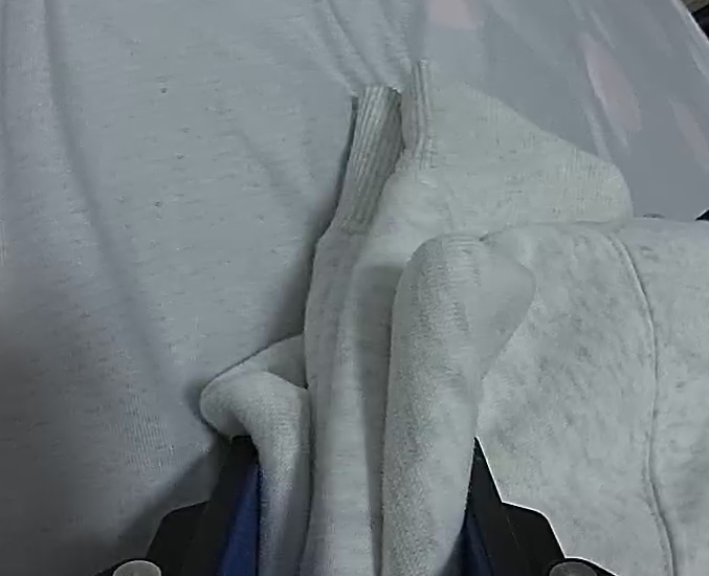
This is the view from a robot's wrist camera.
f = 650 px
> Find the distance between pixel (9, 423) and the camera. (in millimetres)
About 100 mm.
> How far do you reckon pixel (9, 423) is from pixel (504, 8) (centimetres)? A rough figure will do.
About 29 cm.
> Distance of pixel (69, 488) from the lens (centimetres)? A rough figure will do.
About 10 cm.
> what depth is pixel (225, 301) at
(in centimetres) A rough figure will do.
About 14 cm.
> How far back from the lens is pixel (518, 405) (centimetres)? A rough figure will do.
About 14 cm.
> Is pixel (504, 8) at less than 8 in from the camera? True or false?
False.
